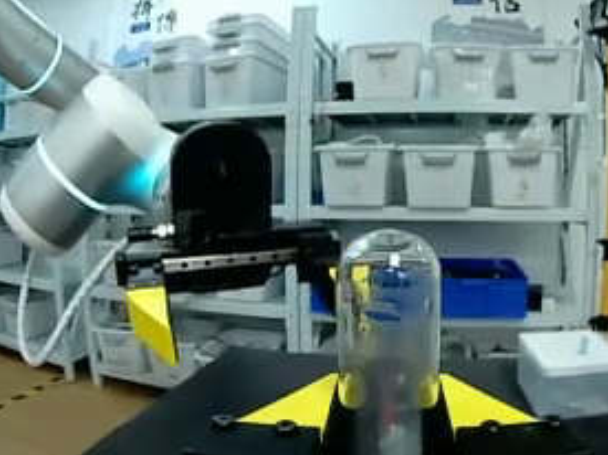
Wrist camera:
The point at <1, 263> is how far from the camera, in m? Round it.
2.66
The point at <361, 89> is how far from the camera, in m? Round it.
1.79
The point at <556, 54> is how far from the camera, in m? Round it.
1.54
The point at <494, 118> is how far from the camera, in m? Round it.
1.83
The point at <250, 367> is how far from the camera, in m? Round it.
0.65
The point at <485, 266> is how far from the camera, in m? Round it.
2.04
